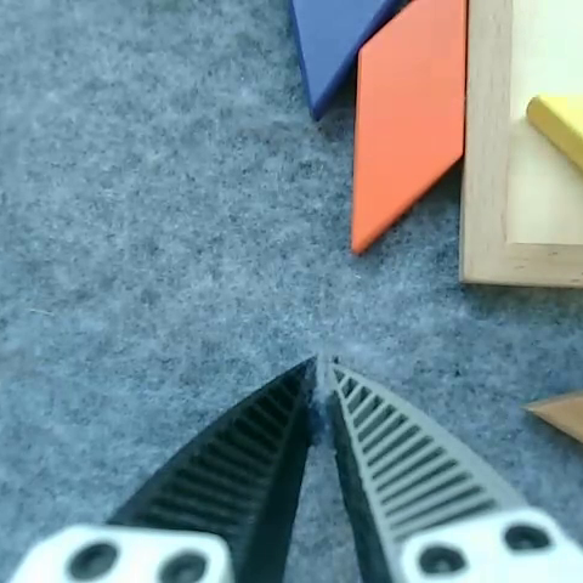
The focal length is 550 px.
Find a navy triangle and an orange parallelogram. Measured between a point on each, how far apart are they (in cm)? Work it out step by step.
Navy triangle: pixel (333, 29), depth ≈ 12.5 cm
Orange parallelogram: pixel (414, 61), depth ≈ 12.4 cm
Gap across the image ≈ 2.0 cm
Depth gap = 12.5 - 12.4 = 0.1 cm
Distance = √(gap across the image² + depth gap²) = √(2.0² + 0.1²) = 2.0 cm
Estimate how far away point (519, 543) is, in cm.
7.0
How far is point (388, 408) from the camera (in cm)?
10.1
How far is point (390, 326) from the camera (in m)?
0.13
